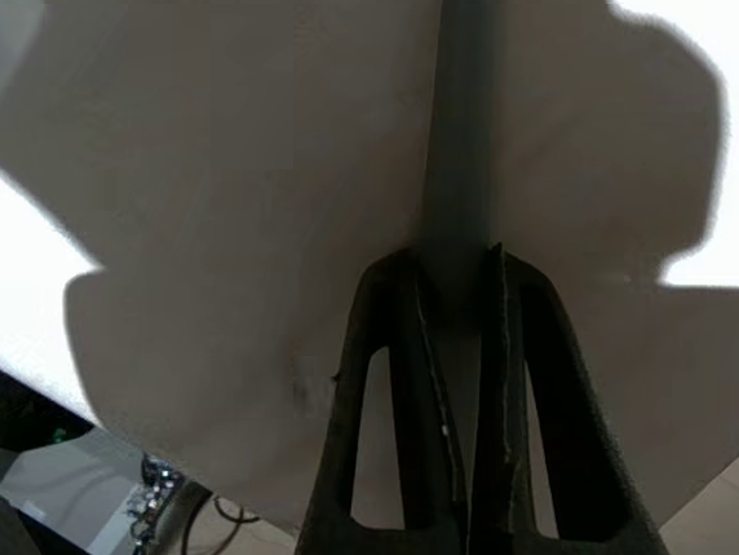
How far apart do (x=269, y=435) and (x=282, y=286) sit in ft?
0.090

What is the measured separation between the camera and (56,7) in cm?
11.2

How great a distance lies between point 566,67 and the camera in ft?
0.380

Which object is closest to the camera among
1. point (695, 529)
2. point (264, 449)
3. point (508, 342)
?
point (508, 342)

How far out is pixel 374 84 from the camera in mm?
117

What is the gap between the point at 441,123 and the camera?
0.387 feet

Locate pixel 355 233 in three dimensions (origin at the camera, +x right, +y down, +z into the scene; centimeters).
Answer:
(-0.2, -0.7, 12.5)

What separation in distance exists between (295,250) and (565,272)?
4.1 centimetres

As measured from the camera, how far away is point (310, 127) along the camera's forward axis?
11.9cm

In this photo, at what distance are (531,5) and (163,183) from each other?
2.23 inches

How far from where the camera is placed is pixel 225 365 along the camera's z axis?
5.24 inches

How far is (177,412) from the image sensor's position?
13.7cm

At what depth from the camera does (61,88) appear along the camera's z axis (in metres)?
0.117

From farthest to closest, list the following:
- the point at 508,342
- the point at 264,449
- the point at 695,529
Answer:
the point at 695,529 → the point at 264,449 → the point at 508,342

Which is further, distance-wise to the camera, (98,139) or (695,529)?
(695,529)

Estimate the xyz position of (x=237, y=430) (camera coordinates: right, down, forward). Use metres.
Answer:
(-0.022, 0.025, 0.139)

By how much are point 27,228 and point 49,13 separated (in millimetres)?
31

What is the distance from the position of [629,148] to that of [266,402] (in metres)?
0.068

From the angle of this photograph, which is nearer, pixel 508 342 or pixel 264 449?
pixel 508 342

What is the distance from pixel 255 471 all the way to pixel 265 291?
34mm

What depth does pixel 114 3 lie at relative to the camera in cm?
11.2

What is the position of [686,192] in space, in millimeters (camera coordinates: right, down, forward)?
(46, -13, 123)
